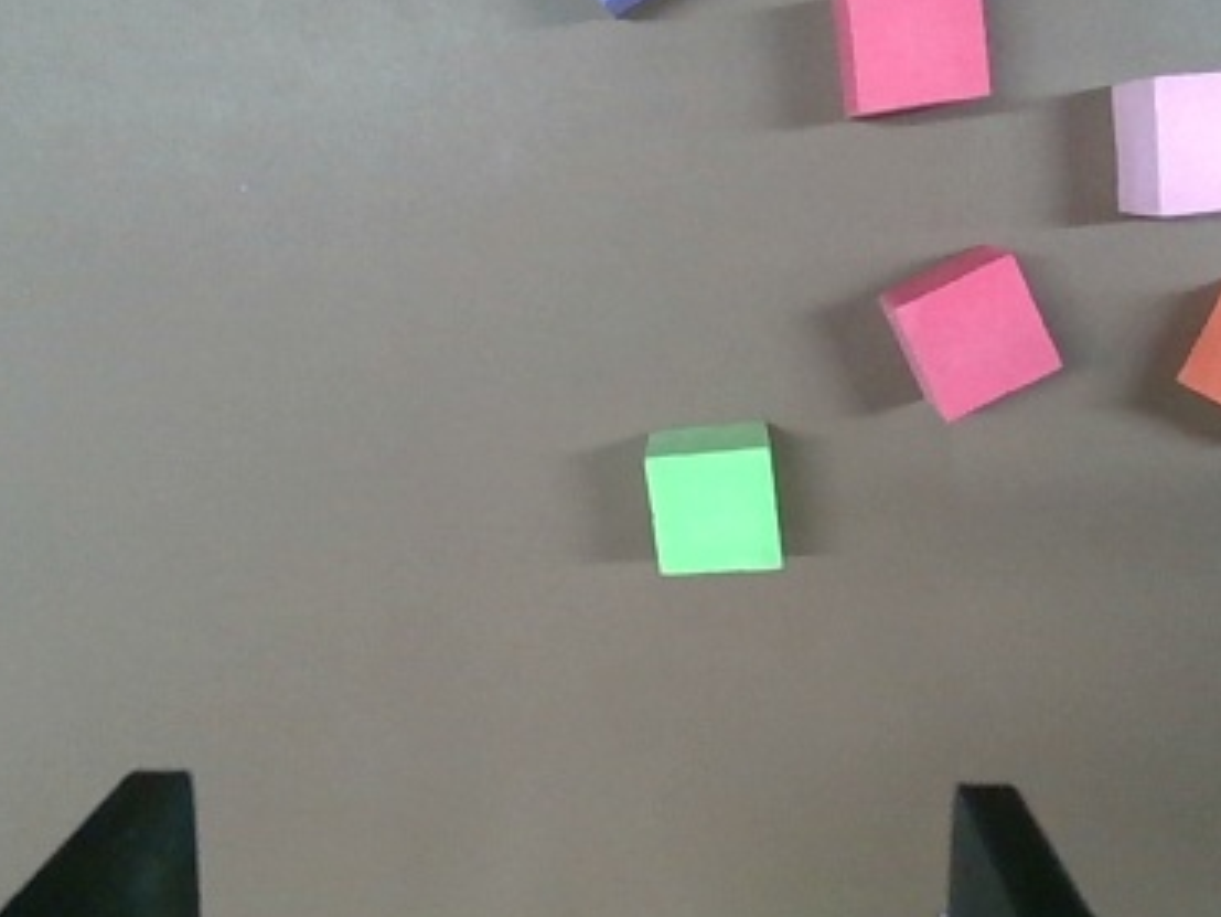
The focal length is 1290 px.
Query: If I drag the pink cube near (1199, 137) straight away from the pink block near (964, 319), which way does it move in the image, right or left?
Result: right
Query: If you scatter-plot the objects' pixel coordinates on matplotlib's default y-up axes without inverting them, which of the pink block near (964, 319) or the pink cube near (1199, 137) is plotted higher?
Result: the pink block
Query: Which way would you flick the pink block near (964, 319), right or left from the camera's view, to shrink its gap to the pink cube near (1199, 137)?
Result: right
